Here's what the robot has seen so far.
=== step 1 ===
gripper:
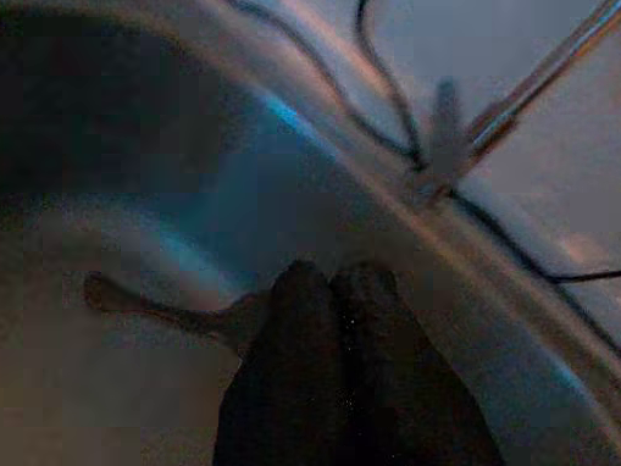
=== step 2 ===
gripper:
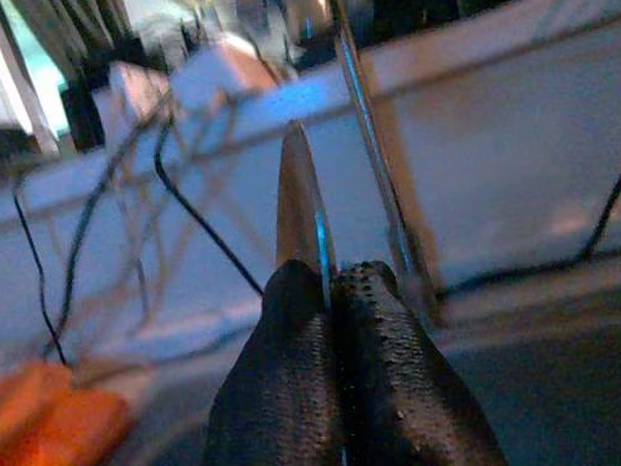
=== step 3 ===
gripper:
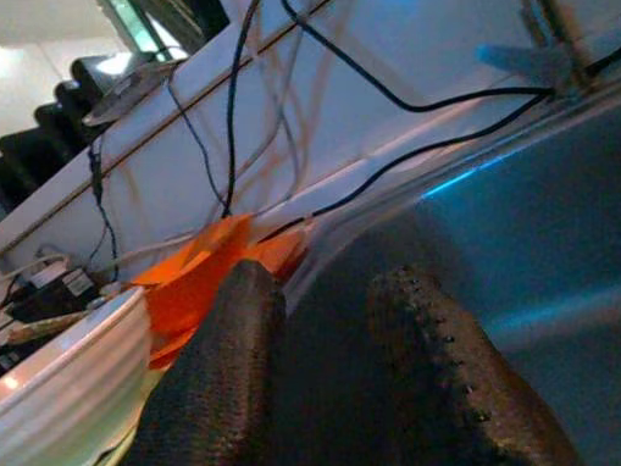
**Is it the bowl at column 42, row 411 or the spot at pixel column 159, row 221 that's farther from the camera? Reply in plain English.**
the spot at pixel column 159, row 221

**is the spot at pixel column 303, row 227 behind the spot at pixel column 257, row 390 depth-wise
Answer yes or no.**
Yes.

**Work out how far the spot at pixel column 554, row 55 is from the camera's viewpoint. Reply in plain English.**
Somewhere near 15.7 inches.

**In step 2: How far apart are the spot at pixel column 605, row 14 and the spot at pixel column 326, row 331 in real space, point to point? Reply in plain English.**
Estimated: 17.2 inches.

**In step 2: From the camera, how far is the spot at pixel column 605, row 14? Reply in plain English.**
It's roughly 15.5 inches from the lens.

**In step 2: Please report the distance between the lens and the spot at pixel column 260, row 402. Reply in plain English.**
The spot at pixel column 260, row 402 sits about 2.4 inches away.

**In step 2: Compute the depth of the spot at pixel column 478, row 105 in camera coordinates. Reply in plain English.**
Roughly 17.2 inches.

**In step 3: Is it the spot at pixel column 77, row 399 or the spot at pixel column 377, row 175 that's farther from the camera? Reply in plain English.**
The spot at pixel column 377, row 175 is deeper.

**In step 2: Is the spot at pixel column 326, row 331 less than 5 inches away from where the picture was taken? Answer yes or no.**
Yes.

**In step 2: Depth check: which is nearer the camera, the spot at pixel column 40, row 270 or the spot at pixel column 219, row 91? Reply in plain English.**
The spot at pixel column 219, row 91, by the look of it.

